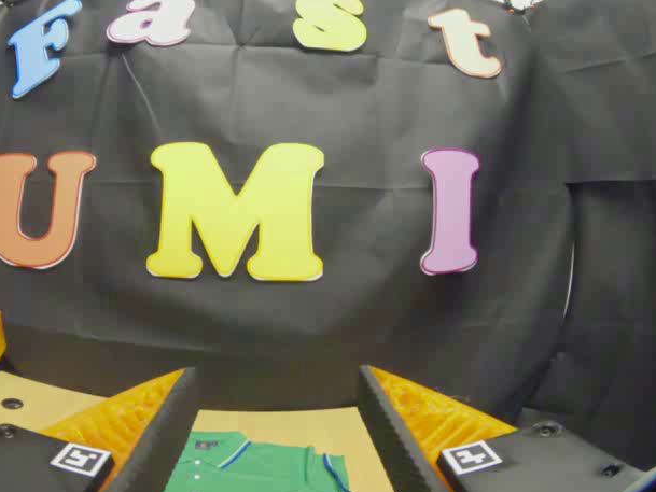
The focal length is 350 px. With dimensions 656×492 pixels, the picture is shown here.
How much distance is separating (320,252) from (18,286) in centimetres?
65.7

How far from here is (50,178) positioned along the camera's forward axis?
1.764 feet

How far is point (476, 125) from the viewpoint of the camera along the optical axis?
75.8cm

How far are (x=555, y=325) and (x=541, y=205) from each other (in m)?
0.388

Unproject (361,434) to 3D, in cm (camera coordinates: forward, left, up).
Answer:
(59.4, -8.2, -42.6)

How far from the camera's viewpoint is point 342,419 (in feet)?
2.162

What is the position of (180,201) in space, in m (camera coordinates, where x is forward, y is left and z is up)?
(0.629, 0.288, 0.097)

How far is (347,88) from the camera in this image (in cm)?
71.6

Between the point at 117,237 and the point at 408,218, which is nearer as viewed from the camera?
the point at 117,237

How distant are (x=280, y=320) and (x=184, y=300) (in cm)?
19.3

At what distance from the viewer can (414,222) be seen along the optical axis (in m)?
0.718

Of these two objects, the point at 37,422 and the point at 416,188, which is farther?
the point at 416,188

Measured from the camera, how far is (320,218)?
2.244 ft

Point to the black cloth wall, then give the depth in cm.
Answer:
[251, 334], 65.1 cm

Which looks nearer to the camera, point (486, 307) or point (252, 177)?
point (252, 177)

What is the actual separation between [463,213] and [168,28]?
868mm

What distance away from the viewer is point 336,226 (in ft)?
2.263

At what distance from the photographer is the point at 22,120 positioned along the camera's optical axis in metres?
0.505
